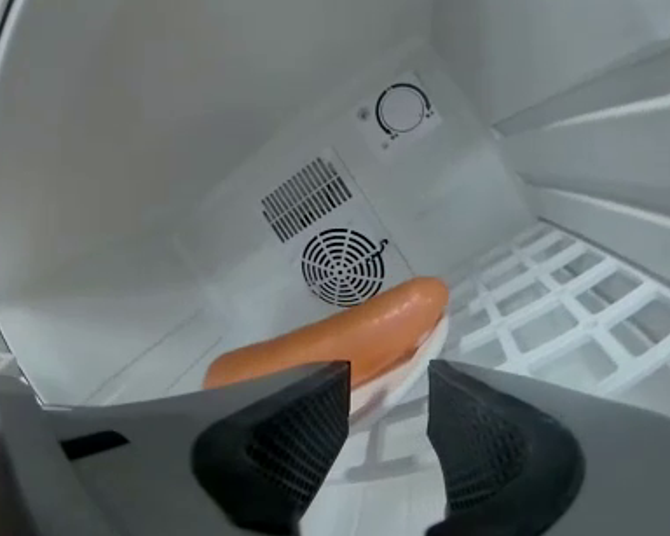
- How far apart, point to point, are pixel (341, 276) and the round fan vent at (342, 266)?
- 0.4 inches.
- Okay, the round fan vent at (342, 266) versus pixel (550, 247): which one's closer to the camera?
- Pixel (550, 247).
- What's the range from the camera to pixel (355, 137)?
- 8.2 inches.
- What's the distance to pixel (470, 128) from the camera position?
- 6.9 inches.
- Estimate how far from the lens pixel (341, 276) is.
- 10.1 inches.
